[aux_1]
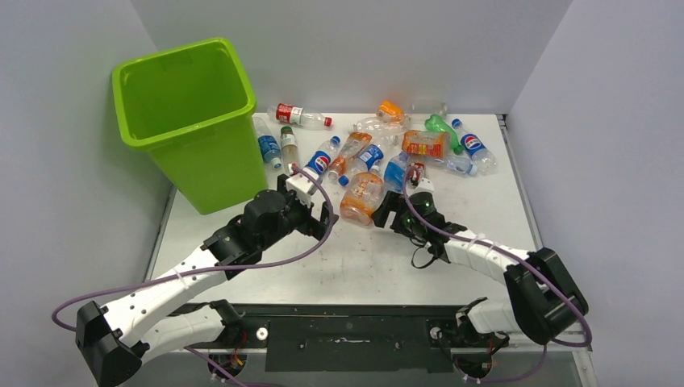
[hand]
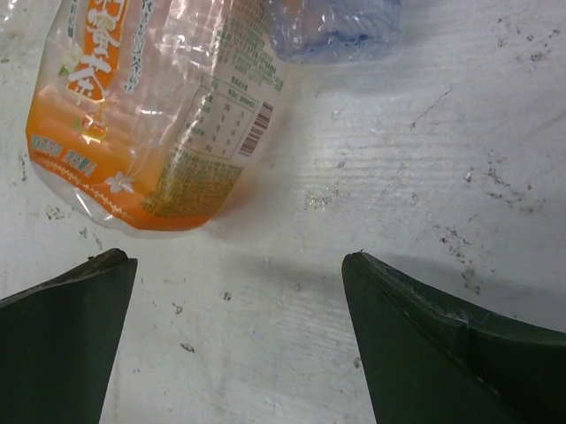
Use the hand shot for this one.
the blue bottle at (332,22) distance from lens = 6 inches
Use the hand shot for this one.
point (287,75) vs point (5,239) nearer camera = point (287,75)
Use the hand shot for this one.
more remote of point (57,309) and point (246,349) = point (246,349)
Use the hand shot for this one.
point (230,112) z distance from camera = 6 inches
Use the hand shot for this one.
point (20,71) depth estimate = 11 inches
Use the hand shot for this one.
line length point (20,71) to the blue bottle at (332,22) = 11 inches
